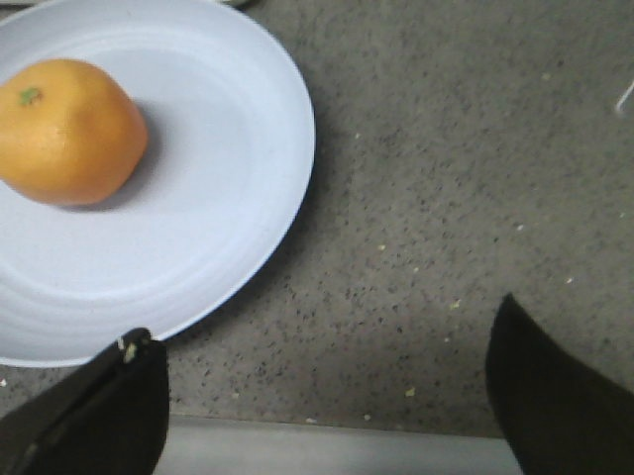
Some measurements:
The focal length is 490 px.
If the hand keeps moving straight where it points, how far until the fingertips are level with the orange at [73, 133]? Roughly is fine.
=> 12 centimeters
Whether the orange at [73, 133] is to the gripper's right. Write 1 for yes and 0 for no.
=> 0
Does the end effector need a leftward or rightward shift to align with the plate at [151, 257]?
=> Left
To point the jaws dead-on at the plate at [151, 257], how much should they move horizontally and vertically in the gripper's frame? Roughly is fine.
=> 9 centimeters to the left, 3 centimeters down
